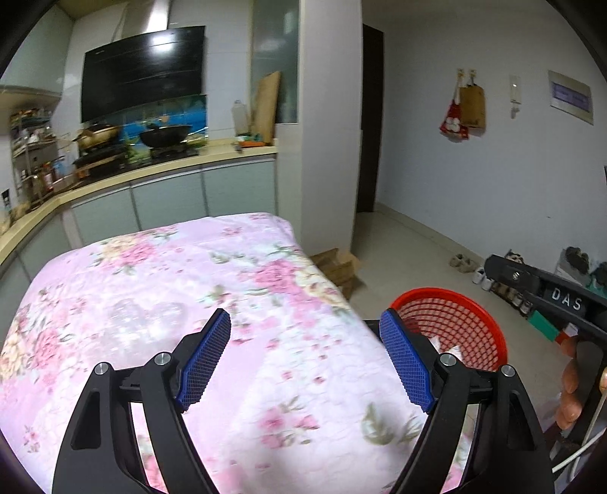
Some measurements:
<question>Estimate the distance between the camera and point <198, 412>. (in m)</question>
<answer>around 0.17m</answer>
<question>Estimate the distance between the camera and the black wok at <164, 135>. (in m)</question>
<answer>around 0.93m</answer>
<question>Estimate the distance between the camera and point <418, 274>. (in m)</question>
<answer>around 1.49m</answer>
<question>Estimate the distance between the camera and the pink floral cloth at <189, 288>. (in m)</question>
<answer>around 0.31m</answer>
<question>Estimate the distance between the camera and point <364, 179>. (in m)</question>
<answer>around 2.27m</answer>
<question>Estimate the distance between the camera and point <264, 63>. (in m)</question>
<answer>around 1.02m</answer>
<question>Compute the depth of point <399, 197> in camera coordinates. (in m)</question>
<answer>around 2.18m</answer>
